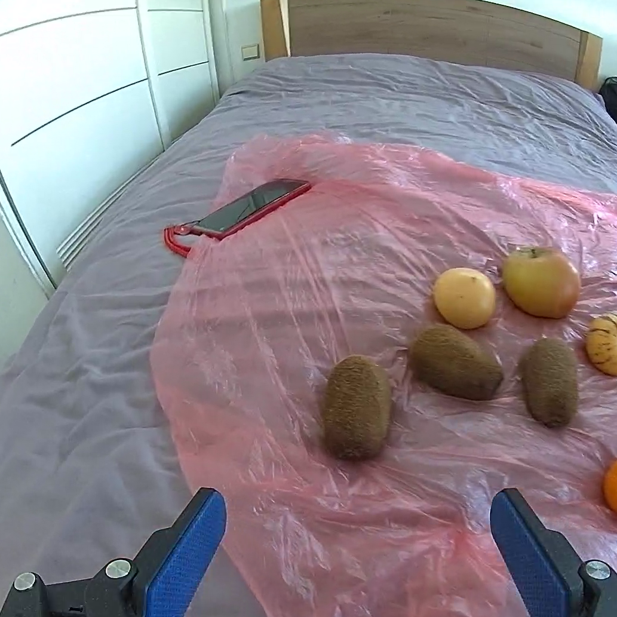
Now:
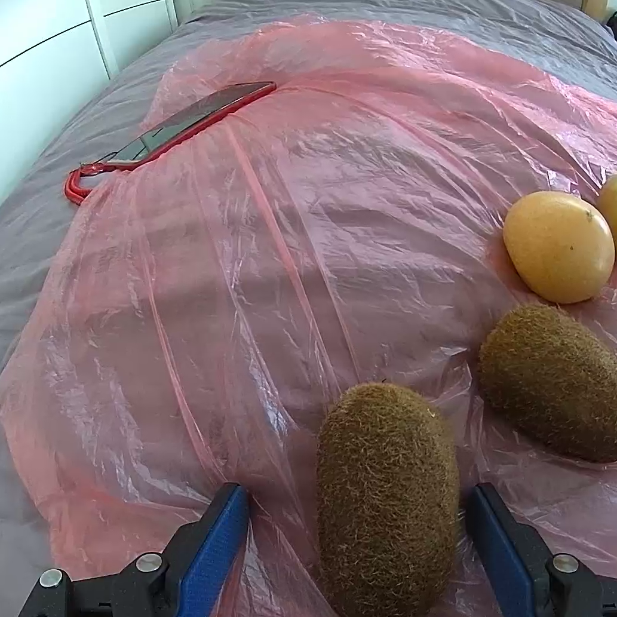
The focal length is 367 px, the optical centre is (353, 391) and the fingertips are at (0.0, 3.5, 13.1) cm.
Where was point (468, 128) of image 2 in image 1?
[426, 228]
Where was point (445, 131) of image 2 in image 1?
[411, 231]
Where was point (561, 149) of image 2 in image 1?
[485, 237]
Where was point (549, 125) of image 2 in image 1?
[485, 218]
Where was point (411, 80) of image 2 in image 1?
[395, 195]
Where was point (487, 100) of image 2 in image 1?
[440, 208]
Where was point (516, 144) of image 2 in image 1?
[453, 237]
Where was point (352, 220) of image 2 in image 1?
[353, 286]
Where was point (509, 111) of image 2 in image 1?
[453, 215]
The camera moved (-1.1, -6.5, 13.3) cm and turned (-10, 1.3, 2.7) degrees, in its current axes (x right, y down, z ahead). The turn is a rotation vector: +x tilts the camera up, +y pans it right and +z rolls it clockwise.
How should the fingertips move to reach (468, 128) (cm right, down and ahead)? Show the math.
Match in image 1: (426, 228)
Lens distortion: too large to triangulate
Estimated depth ≈ 16.2 cm
Right of the camera ≈ 6.6 cm
Down from the camera ≈ -15.1 cm
Offset = (right, down, depth) - fingertips = (6.6, -15.1, 16.2) - (0.0, 3.5, 13.1) = (6.6, -18.6, 3.1) cm
Would the fingertips close on that exact spot? no
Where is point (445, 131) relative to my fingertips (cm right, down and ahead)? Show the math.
Match in image 1: (411, 231)
Lens distortion: too large to triangulate
Estimated depth ≈ 16.2 cm
Right of the camera ≈ 5.2 cm
Down from the camera ≈ -14.5 cm
Offset = (right, down, depth) - fingertips = (5.2, -14.5, 16.2) - (0.0, 3.5, 13.1) = (5.2, -18.0, 3.1) cm
Would the fingertips close on that exact spot? no
